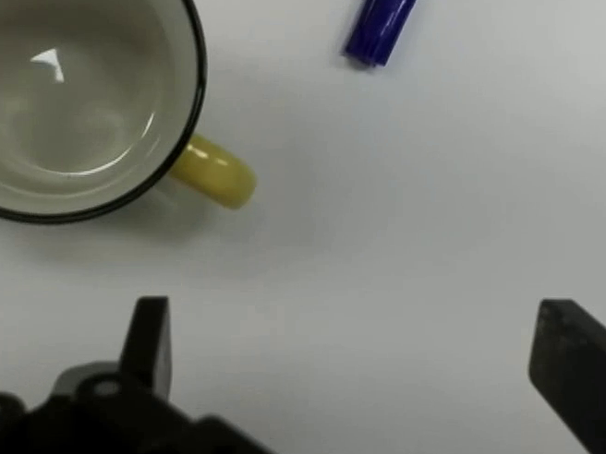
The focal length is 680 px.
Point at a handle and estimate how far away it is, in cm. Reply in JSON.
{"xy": [216, 173], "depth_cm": 22.7}
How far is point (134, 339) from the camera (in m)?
0.134
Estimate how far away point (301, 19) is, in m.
0.296
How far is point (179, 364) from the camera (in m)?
0.301
